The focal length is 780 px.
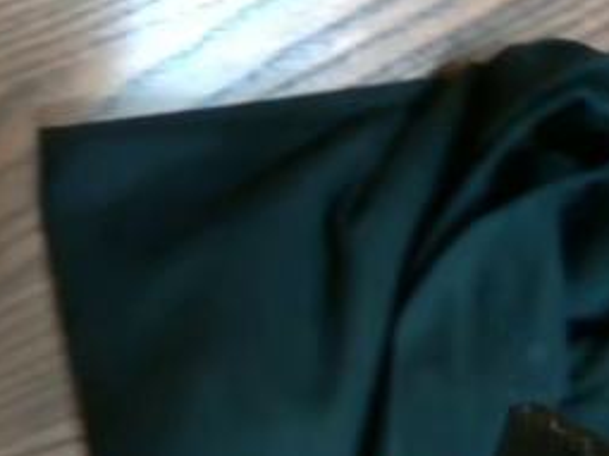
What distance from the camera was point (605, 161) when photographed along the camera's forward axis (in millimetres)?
243

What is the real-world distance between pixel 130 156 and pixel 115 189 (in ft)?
0.040

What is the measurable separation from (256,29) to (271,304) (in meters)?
0.089

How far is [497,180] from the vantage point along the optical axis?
0.803 ft

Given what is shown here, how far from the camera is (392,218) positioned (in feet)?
0.804

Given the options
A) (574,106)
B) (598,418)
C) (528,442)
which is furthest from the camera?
(598,418)

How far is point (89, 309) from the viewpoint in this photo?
259 millimetres

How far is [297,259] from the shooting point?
25.5 centimetres

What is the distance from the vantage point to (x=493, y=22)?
273 millimetres

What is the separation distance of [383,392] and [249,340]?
4.2 cm

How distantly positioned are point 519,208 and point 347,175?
51mm

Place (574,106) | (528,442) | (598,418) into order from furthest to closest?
(598,418) > (574,106) > (528,442)

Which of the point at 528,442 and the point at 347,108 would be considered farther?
the point at 347,108

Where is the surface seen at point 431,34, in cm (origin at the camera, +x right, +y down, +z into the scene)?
(4.1, -6.5, 26.9)

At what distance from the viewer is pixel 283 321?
0.825 feet

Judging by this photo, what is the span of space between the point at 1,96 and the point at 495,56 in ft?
0.521

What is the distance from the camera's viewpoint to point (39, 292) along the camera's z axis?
25.7 cm

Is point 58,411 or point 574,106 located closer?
point 574,106

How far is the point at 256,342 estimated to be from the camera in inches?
9.91

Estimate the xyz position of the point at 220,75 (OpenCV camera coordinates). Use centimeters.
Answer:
(-2.8, -5.0, 25.4)

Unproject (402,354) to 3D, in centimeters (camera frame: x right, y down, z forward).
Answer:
(2.7, 3.6, 24.1)

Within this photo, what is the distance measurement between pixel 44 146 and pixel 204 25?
0.218ft
